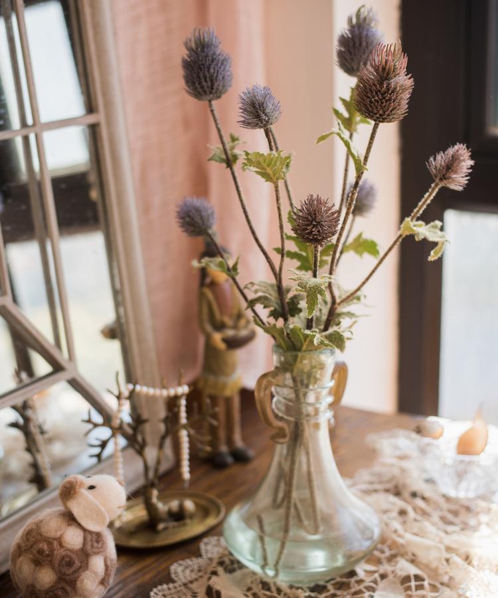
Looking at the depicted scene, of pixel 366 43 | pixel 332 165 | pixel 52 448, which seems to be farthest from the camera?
pixel 332 165

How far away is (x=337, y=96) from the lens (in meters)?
1.16

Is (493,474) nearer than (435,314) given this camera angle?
Yes

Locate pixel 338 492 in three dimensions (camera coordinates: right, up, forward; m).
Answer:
(0.11, -0.23, 0.89)

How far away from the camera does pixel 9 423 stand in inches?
36.7

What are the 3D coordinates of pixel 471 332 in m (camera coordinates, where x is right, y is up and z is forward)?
(0.45, -0.07, 1.51)

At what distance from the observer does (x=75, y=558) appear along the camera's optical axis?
77 centimetres

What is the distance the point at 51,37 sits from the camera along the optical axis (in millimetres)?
949

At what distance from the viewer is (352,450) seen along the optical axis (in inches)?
45.6

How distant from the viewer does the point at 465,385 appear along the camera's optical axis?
60.9 inches

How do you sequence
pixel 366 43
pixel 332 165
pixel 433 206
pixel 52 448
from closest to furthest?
pixel 366 43 → pixel 52 448 → pixel 332 165 → pixel 433 206

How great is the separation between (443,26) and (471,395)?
721 mm

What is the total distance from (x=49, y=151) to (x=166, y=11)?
39cm

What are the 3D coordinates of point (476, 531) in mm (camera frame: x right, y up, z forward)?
(287, -294, 948)

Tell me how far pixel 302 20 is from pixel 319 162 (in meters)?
0.22

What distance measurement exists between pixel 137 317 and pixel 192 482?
0.25 m

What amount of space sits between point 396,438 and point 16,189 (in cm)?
67

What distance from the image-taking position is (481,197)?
135cm

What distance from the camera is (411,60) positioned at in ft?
4.45

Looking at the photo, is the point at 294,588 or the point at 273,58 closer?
the point at 294,588

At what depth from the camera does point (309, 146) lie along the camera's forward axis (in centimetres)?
122

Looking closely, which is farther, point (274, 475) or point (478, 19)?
point (478, 19)

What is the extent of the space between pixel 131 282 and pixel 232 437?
29cm
